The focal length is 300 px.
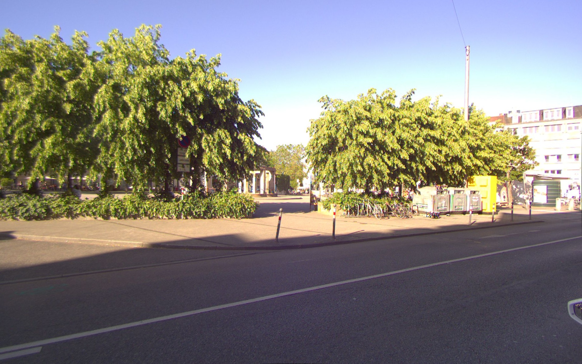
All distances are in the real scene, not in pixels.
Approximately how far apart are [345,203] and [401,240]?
6731 mm

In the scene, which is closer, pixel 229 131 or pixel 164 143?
pixel 164 143

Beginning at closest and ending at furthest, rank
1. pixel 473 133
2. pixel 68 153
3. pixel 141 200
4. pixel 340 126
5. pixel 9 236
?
pixel 9 236
pixel 68 153
pixel 141 200
pixel 340 126
pixel 473 133

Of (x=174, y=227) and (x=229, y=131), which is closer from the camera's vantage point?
(x=174, y=227)

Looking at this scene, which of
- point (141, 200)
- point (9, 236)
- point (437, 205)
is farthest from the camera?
point (437, 205)

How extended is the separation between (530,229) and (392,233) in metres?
6.09

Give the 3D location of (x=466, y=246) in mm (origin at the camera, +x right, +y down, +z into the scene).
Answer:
(4630, 1590, 7969)

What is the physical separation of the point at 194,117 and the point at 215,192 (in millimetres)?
3555

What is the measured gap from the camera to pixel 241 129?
47.7 ft

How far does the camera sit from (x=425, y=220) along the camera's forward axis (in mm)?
14187

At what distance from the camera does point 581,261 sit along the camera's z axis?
6203mm

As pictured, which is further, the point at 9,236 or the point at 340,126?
the point at 340,126

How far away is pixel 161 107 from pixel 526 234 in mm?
14149

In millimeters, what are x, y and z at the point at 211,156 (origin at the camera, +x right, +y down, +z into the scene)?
(-3586, -1156, 13142)

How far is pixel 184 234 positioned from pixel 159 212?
182 inches

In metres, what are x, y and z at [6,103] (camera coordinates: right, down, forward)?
(-10.57, -2.86, 11.00)

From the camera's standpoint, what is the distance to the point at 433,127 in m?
17.9

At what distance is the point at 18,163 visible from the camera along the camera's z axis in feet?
39.4

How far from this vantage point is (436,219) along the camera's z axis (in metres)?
14.6

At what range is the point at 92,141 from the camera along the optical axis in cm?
1383

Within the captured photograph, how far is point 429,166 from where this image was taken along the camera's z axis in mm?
17362

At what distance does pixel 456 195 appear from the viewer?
58.4 ft

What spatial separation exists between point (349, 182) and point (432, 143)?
554 centimetres
